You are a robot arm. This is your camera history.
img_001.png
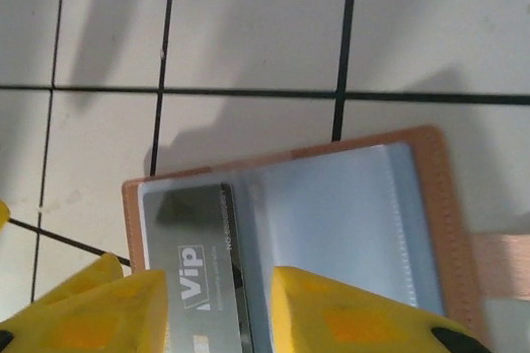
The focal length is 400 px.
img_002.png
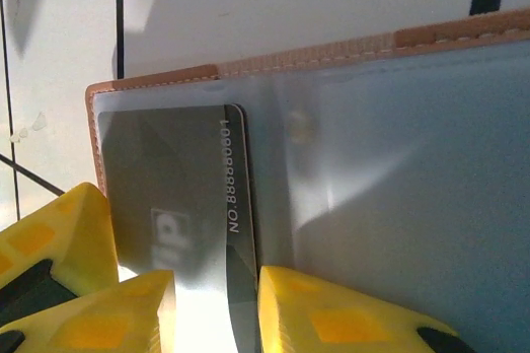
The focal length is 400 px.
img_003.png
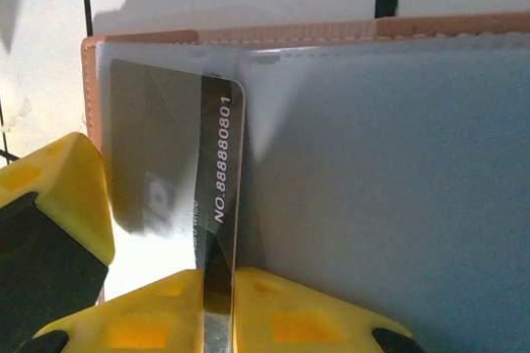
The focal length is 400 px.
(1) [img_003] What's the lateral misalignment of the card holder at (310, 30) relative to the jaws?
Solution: My estimate is 0.7 inches to the right.
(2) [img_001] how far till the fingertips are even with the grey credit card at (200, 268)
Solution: Close to 3.0 inches.
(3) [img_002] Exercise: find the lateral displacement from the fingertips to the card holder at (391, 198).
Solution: 1.2 inches to the right or so.
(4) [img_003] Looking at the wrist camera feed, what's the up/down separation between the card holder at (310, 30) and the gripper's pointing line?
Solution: Go 2.2 inches up.
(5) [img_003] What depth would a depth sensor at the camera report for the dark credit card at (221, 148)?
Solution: 3.6 inches, roughly.
